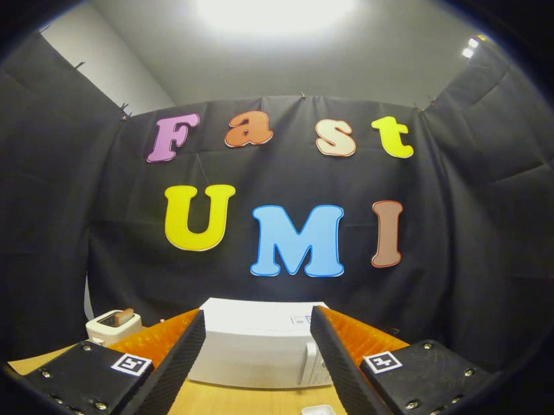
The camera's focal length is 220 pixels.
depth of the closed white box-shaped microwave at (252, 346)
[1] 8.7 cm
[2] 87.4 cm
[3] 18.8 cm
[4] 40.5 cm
4
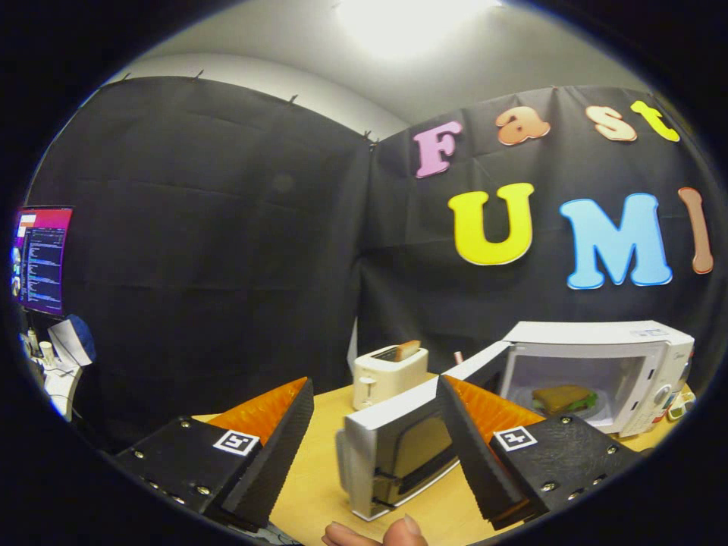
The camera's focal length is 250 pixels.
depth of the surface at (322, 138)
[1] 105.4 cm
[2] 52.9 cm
1
